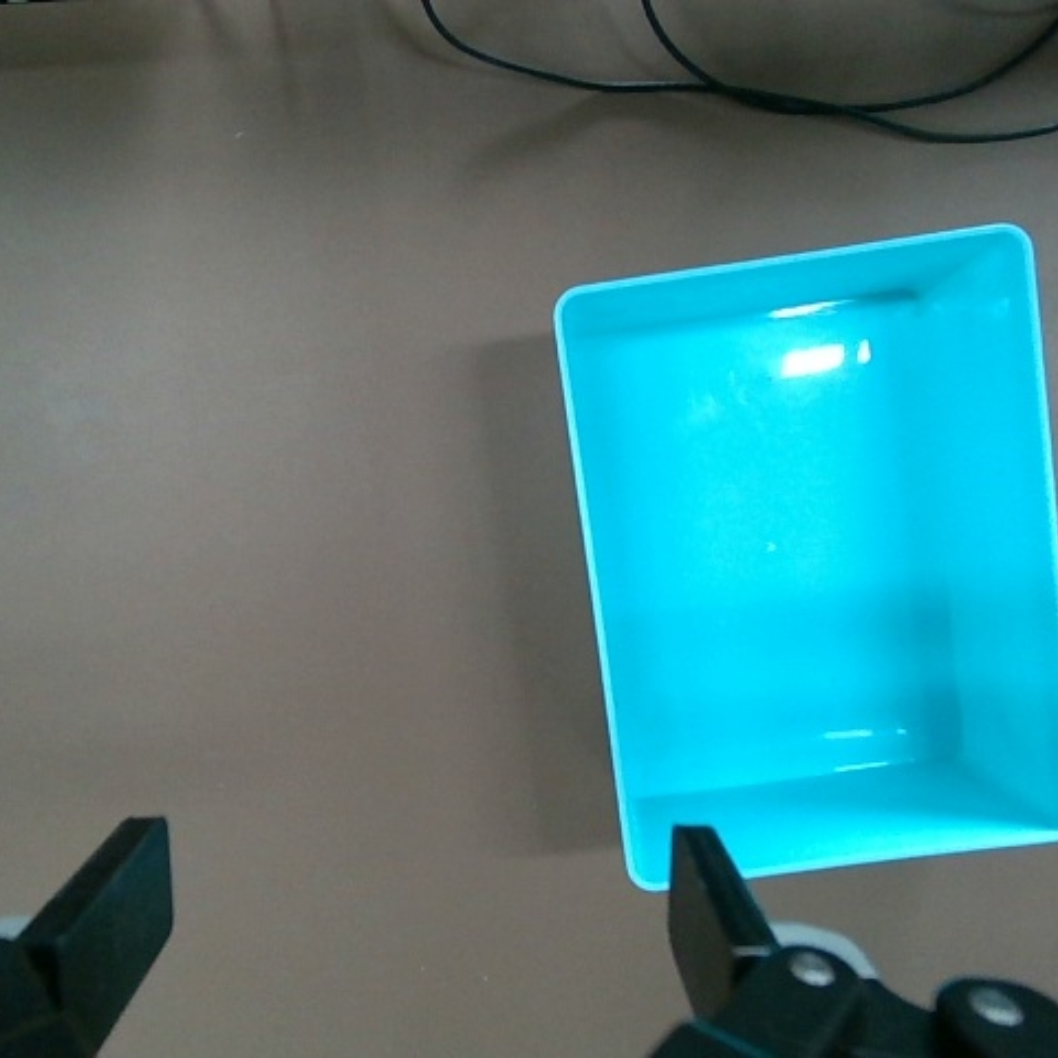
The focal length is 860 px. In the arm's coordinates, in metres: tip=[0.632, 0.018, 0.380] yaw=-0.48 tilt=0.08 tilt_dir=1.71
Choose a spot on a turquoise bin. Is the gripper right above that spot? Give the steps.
Turquoise bin: pixel (814, 439)
Going straight down, the gripper lands at: (491, 596)
Gap right in the picture ≈ 0.204 m
Gap up in the picture ≈ 0.097 m
Picture right, in the arm's axes = (cos(yaw), sin(yaw)) = (cos(-0.48), sin(-0.48)) = (0.887, -0.462)
Picture up, in the arm's axes = (-sin(yaw), cos(yaw)) = (0.462, 0.887)
Move = gap right * picture right + gap up * picture up = 0.204 * (0.887, -0.462) + 0.097 * (0.462, 0.887) = (0.226, -0.008) m
New position = tip + move = (0.632, 0.018) + (0.226, -0.008) = (0.858, 0.010) m
Distance to move = sqrt(0.226^2 + (-0.008)^2) = 0.226 m
Lined up (within 0.02 m)? 0.226 >= 0.02, so no
